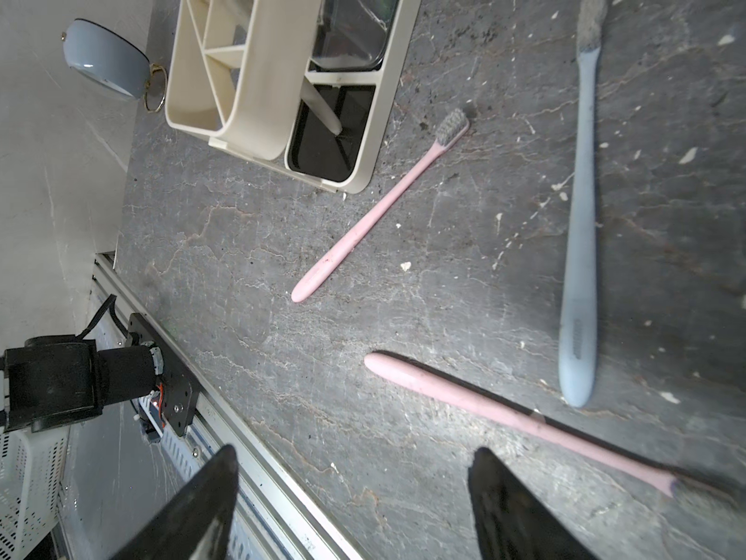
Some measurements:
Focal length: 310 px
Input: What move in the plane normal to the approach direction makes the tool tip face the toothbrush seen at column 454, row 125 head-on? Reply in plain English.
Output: I'd say 55 mm to the right and 82 mm up.
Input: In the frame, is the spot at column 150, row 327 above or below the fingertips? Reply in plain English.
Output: In the frame, the spot at column 150, row 327 is above the fingertips.
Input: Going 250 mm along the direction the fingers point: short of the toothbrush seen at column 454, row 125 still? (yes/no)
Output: no
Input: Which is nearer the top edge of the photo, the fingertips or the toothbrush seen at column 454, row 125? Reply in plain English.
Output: The toothbrush seen at column 454, row 125 is nearer the top of the photo than the fingertips.
